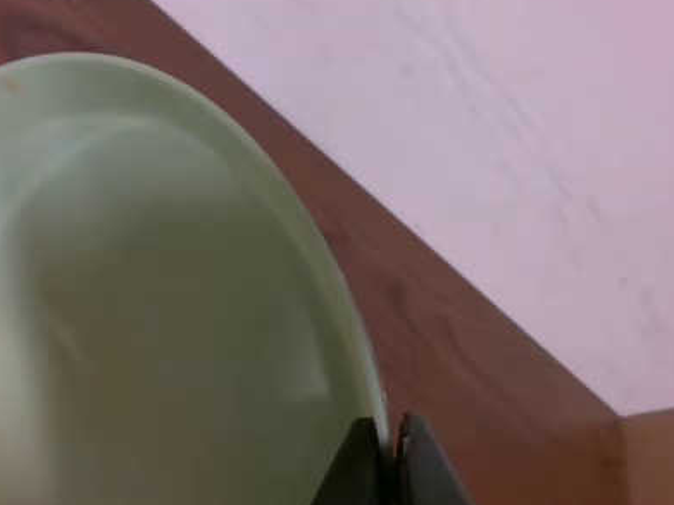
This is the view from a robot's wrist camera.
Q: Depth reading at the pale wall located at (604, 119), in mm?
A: 404 mm
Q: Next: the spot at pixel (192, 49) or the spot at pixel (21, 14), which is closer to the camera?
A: the spot at pixel (21, 14)
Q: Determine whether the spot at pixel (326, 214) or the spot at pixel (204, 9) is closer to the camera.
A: the spot at pixel (204, 9)
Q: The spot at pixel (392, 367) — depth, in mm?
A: 448 mm
